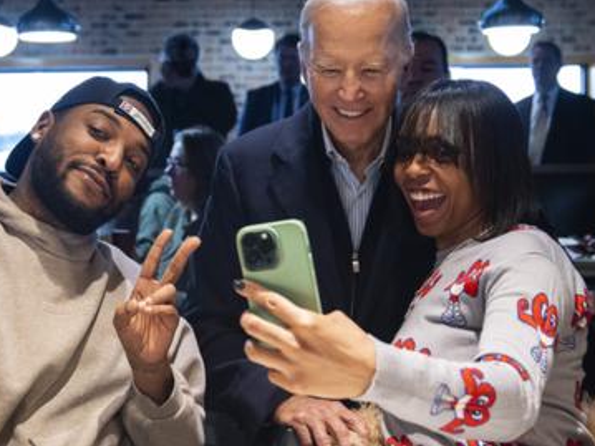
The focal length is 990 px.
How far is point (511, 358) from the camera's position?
1.27 m

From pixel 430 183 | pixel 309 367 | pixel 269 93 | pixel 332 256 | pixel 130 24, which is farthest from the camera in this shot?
pixel 130 24

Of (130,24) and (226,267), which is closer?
(226,267)

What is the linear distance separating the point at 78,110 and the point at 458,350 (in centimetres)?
72

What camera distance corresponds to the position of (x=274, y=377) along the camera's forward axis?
110 centimetres

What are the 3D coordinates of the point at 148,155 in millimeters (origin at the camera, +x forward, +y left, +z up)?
(1667, 254, 115)

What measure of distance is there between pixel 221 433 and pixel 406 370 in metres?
0.57

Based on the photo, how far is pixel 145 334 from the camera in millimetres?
1481

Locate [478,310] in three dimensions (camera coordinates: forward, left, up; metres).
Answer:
(1.46, -0.26, -0.12)

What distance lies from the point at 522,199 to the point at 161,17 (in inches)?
334

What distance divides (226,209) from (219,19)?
7.88 m

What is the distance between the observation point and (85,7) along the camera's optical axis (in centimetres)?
958

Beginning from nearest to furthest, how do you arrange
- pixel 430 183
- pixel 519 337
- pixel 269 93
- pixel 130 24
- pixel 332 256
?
1. pixel 519 337
2. pixel 430 183
3. pixel 332 256
4. pixel 269 93
5. pixel 130 24

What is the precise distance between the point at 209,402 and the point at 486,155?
2.22 ft

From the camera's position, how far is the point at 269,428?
5.24 ft

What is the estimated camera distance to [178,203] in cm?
462

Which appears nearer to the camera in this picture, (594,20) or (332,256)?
(332,256)

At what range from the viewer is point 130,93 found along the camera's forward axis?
1.66 m

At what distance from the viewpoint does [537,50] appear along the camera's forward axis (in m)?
6.03

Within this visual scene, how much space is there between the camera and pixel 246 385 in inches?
66.8

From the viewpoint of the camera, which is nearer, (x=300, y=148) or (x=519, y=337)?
(x=519, y=337)

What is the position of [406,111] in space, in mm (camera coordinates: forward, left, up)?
(1613, -176, 180)

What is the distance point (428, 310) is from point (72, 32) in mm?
6635
